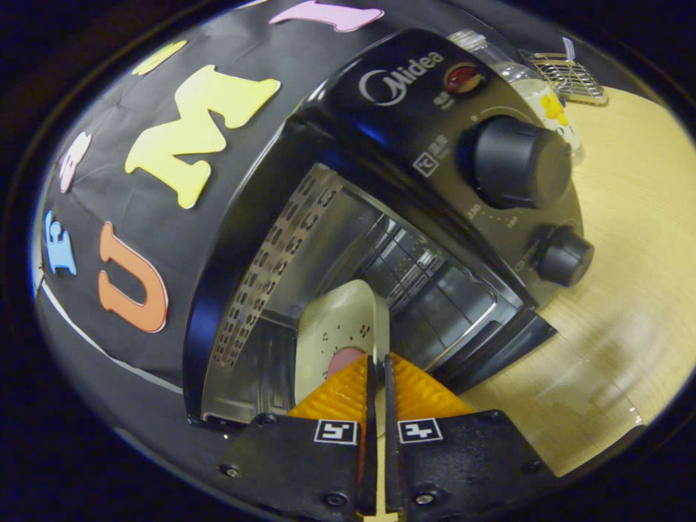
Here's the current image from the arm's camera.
Is pixel [214, 221] further away from the camera than pixel [289, 174]? (yes/no)
yes
Which is closest to the camera between pixel [469, 226] and pixel [176, 286]? Use a full sentence.
Checking pixel [469, 226] against pixel [176, 286], the one with less depth is pixel [469, 226].
depth of pixel [362, 329]
[meters] Use a full sentence.
In camera coordinates, pixel [362, 329] has a depth of 0.171 m.
please estimate depth for pixel [309, 280]
[meters] Use a full sentence.
Relative to the camera, pixel [309, 280] sits at a depth of 0.438 m.
How far back from the lens is pixel [351, 390]? [meters] Use a full sentence.
The picture puts pixel [351, 390] at a depth of 0.096 m.
